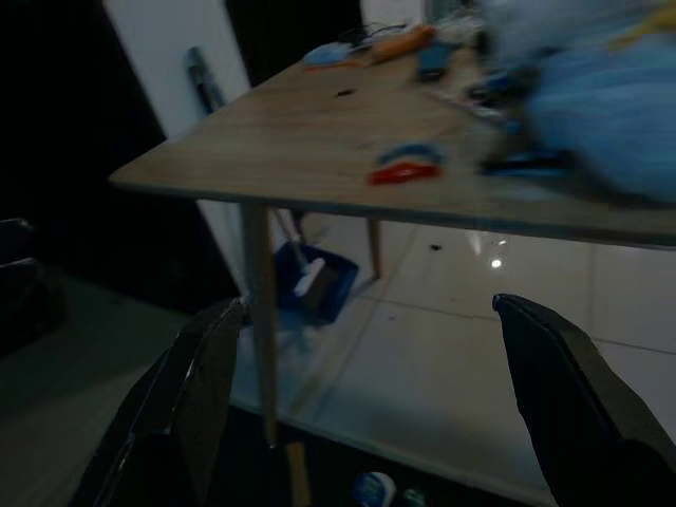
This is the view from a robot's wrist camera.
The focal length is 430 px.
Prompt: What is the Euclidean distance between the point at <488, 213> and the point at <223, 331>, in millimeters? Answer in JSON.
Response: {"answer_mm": 258}

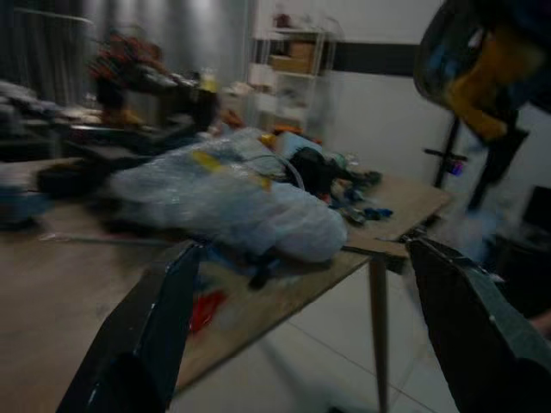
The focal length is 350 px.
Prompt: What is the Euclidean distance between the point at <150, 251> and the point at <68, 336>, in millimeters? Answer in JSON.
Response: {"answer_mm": 160}

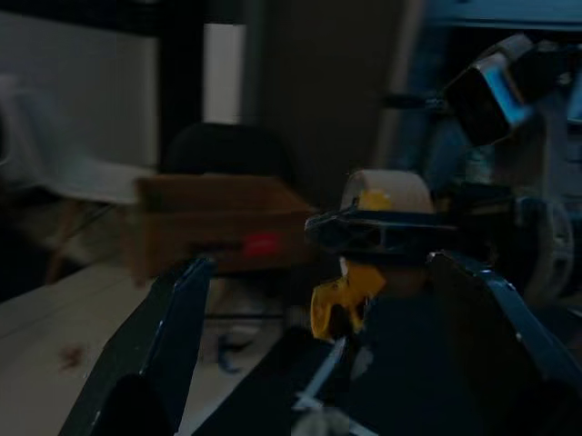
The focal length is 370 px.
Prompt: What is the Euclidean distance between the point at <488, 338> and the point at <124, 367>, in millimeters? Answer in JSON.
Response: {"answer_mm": 73}

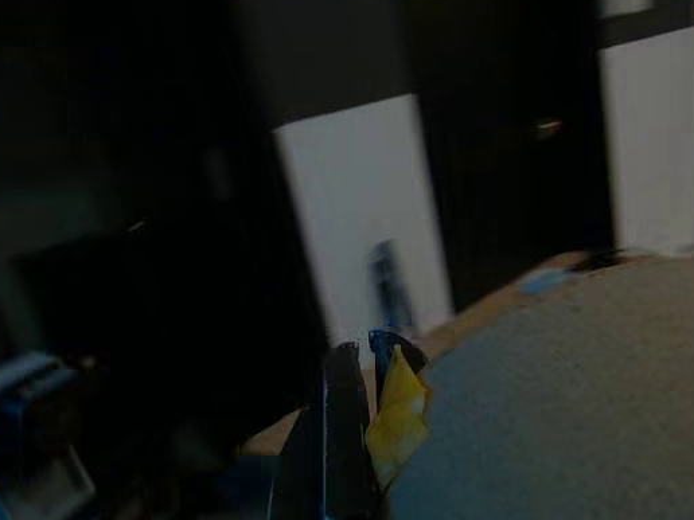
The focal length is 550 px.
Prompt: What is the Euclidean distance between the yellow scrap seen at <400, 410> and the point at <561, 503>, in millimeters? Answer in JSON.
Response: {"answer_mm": 21}

